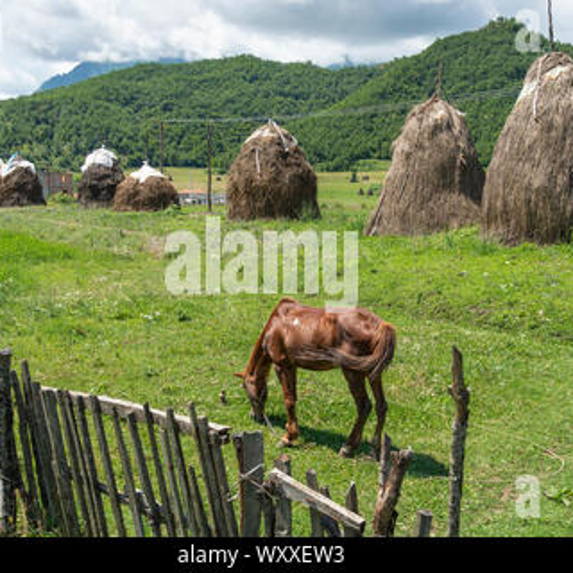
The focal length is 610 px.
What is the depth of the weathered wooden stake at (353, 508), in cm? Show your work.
Edges: (351, 482), (355, 537)
Physical size ~ 30.6 cm
Apparent size = sqrt((355 - 351)**2 + (537 - 482)**2) = 55 px
Distance from the camera = focal length * physical size / apparent size = 610 * 30.6 / 55 = 339.4 cm
